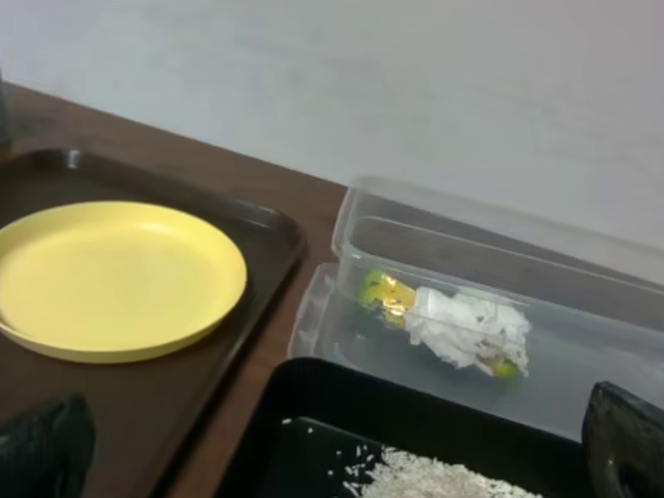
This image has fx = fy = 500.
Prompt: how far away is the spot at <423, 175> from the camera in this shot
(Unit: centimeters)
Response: 59.7

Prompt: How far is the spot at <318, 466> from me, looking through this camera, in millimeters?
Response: 279

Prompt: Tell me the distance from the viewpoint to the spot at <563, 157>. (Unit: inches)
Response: 21.5

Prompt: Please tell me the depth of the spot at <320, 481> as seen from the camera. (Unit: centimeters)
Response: 27.1

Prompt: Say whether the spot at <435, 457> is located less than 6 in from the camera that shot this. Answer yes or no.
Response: No

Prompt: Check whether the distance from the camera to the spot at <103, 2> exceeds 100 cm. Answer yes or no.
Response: No

